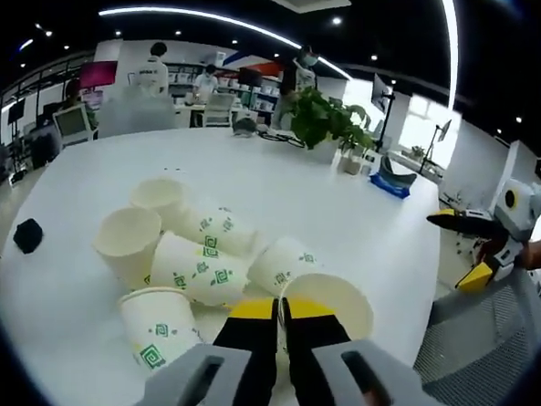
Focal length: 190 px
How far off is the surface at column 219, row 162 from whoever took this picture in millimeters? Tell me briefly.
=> Close to 553 mm.
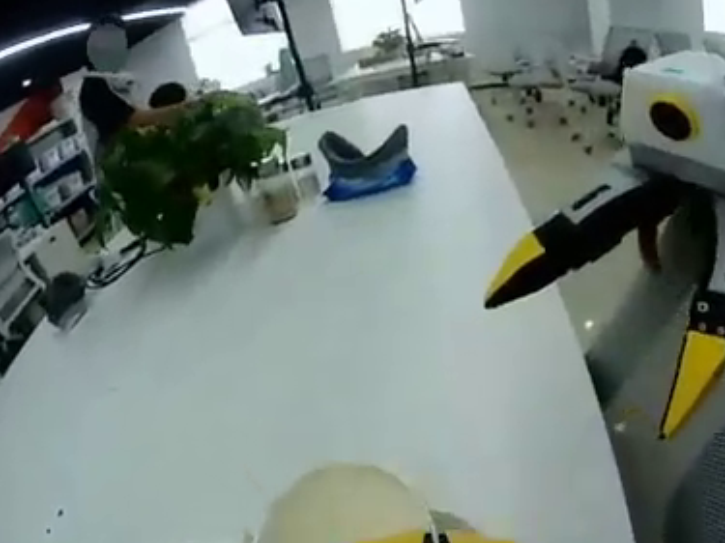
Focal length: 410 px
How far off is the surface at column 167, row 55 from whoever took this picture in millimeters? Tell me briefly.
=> Close to 5193 mm.
